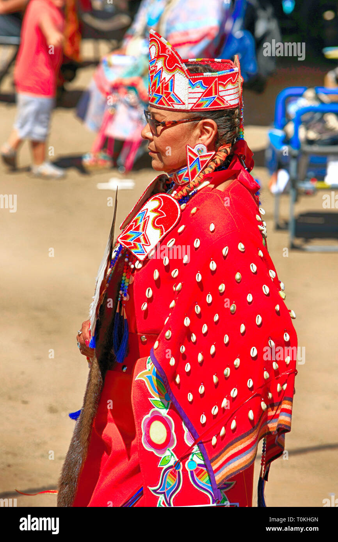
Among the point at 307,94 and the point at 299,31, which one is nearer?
the point at 307,94

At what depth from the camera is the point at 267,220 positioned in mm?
16078

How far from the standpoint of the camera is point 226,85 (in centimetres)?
458

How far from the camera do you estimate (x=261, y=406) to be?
14.2ft

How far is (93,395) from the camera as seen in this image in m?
4.71

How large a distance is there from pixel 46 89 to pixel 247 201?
43.1 ft

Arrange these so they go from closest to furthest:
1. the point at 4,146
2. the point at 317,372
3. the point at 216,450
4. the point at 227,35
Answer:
the point at 216,450 < the point at 317,372 < the point at 4,146 < the point at 227,35

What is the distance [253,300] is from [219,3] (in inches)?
631

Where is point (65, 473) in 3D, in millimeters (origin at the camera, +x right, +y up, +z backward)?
(-351, -688, -5000)

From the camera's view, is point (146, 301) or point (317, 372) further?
point (317, 372)

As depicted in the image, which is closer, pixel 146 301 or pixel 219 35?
pixel 146 301

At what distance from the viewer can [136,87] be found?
720 inches

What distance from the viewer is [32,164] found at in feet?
61.8

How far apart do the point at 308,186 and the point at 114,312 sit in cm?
900

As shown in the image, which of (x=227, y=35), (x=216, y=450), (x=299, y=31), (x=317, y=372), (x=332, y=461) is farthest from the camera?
(x=299, y=31)

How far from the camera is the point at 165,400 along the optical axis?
14.6 ft

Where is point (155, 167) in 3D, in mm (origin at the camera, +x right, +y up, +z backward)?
(-45, 338, -4801)

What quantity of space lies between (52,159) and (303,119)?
579 cm

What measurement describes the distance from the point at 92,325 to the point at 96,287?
0.14 meters

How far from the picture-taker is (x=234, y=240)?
433cm

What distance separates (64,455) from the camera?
27.6ft

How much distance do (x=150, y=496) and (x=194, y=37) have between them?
15.3m

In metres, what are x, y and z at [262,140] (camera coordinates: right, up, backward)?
(1.37, 1.92, -21.62)
